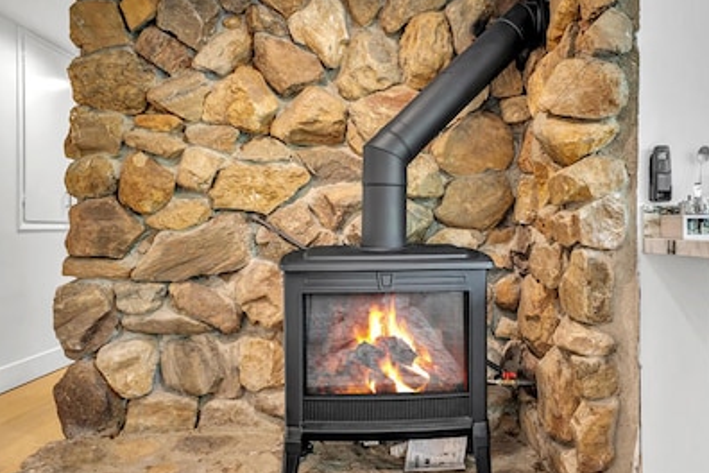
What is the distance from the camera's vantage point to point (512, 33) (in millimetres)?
1994

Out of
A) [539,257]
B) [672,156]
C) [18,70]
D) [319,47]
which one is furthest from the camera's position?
[18,70]

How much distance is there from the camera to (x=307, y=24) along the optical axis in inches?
89.3

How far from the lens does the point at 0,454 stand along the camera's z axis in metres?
2.36

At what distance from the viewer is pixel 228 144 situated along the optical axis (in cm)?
231

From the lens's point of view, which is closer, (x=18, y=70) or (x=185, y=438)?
(x=185, y=438)

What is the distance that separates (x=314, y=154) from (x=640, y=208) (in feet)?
4.12

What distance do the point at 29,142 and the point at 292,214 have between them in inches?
80.2

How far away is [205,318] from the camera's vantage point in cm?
230

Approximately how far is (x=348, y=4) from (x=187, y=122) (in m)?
0.81

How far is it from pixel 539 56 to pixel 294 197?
1.10 meters

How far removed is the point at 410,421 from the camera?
1.76 m

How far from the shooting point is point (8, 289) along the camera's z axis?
3263 mm

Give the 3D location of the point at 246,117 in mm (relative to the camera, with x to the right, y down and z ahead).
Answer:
(-426, -478, 2279)

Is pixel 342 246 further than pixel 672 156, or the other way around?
pixel 342 246

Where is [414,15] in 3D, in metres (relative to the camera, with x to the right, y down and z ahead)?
(0.25, -0.89, 2.24)

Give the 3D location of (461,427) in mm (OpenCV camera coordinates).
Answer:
(342, 604, 1746)

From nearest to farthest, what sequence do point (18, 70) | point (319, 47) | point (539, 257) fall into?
point (539, 257) → point (319, 47) → point (18, 70)

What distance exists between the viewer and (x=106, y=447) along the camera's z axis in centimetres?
217

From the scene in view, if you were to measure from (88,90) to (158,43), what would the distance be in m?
0.33

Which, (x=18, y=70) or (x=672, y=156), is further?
(x=18, y=70)

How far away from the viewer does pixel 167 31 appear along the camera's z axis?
91.7 inches

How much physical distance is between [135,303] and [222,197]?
0.55 metres
